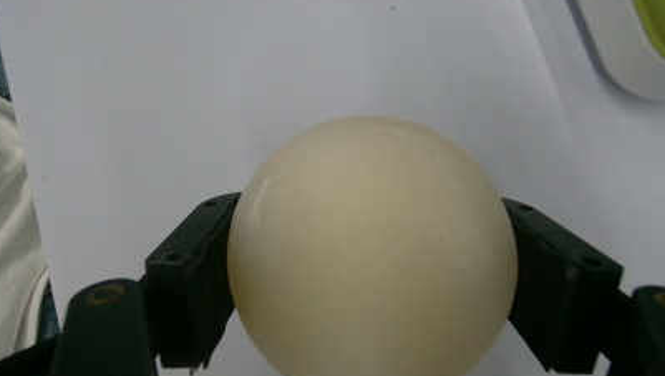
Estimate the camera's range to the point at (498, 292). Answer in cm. ~7.7 cm
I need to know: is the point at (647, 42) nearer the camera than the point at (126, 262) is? yep
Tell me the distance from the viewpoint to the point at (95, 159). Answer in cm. ~14.4 cm
